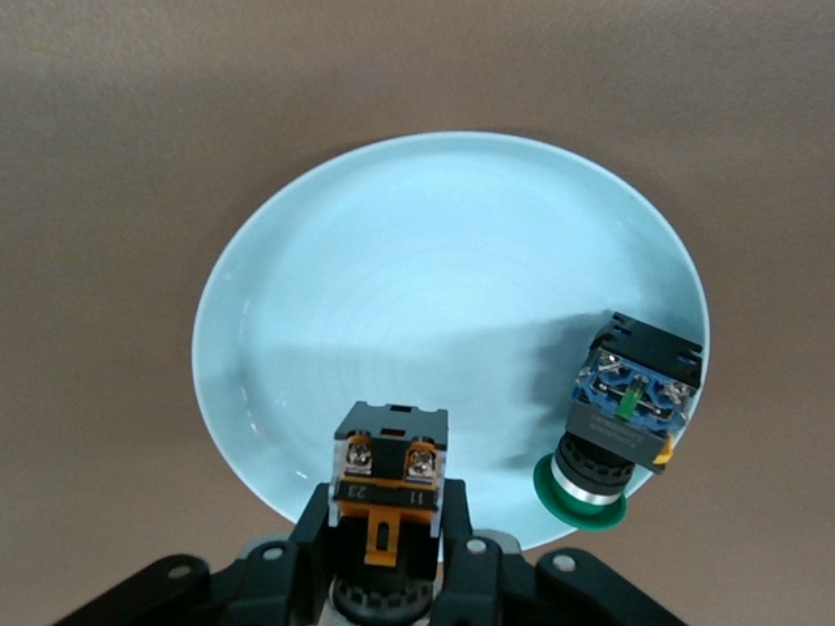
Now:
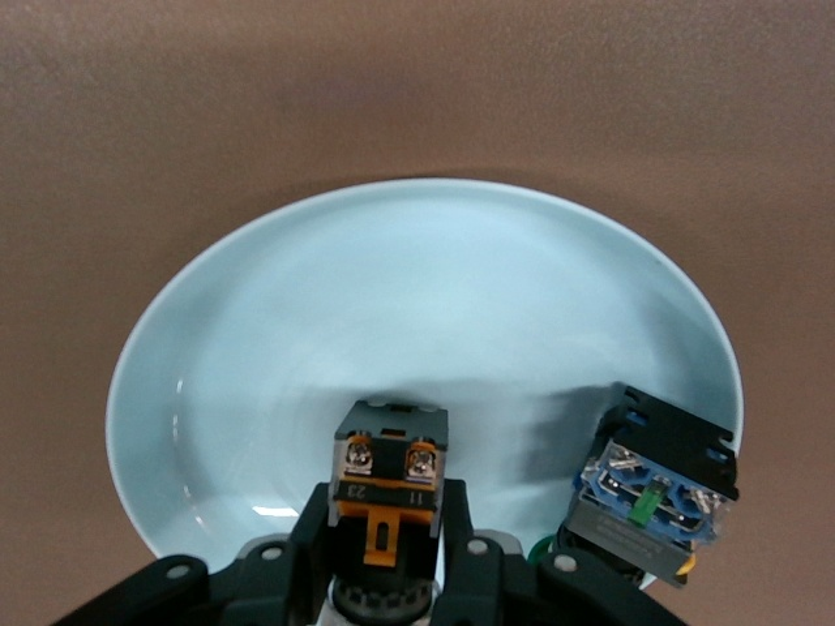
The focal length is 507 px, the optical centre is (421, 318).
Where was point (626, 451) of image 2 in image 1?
[612, 356]
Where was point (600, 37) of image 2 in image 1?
[582, 19]
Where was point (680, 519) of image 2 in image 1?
[657, 412]
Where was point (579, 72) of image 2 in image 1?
[567, 48]
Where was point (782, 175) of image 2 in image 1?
[734, 129]
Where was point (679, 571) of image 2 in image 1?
[658, 459]
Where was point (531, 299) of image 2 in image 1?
[533, 237]
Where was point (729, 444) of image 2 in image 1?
[698, 353]
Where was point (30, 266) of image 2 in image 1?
[129, 216]
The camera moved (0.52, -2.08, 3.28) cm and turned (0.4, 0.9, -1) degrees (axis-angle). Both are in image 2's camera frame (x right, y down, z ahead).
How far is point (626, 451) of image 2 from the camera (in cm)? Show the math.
Same point in image 1: (612, 356)
Lens distortion: small
With the camera's turn undone = (612, 356) rotated by (-0.4, -0.9, 1) degrees = (602, 363)
Shift in y = 363 − 451 = -88 px
Pixels from centre = 363 − 318 = 45 px
Depth = (focal length × move down − pixels from centre × move ahead) ÷ shift = (507 × (-2.08) − 45 × 3.28) ÷ (-88) = (-1054.56 − 147.6) ÷ (-88) = -1202.16 ÷ (-88) = 13.7 cm
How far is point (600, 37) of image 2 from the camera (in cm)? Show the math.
Same point in image 1: (582, 19)
Lens distortion: small
With the camera's turn undone = (582, 19) rotated by (-0.4, -0.9, 1) degrees = (578, 28)
Shift in x = 578 − 600 = -22 px
Pixels from centre = 578 − 421 = 157 px
Depth = (focal length × move right − pixels from centre × move ahead) ÷ shift = (507 × 0.52 − 157 × 3.28) ÷ (-22) = (263.64 − 514.96) ÷ (-22) = -251.32 ÷ (-22) = 11.4 cm
